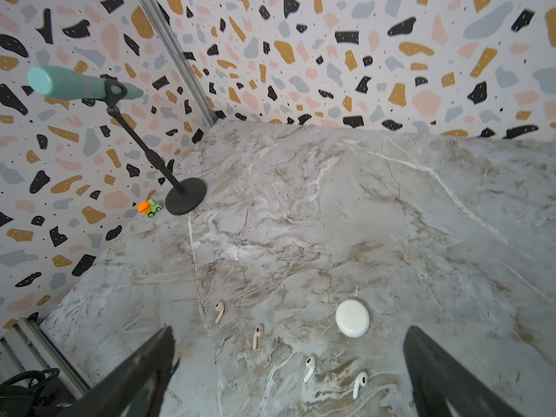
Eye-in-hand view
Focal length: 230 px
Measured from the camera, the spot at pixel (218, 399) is 35.8 cm away.
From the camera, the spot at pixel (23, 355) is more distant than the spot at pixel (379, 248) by 9.8 cm.
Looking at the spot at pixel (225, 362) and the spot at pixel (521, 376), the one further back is the spot at pixel (225, 362).
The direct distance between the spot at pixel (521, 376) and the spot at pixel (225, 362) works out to 39.8 cm.
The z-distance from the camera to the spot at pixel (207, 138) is 81.2 cm.
